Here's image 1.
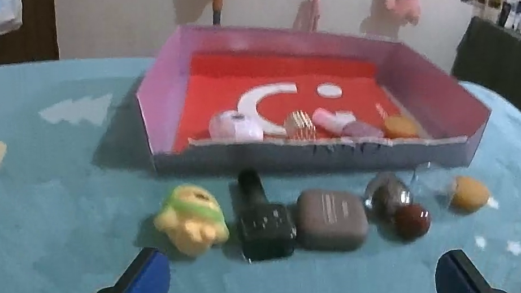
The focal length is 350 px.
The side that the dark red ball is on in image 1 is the right.
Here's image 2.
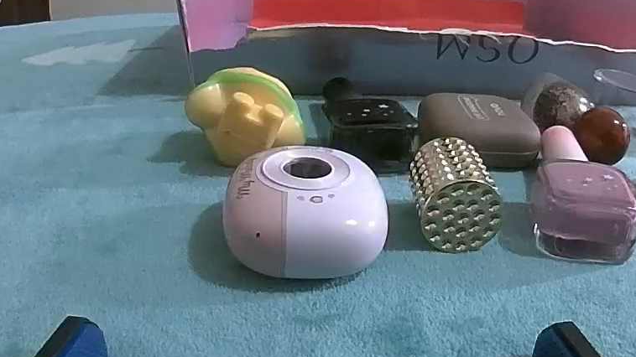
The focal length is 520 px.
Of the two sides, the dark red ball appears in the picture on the right.
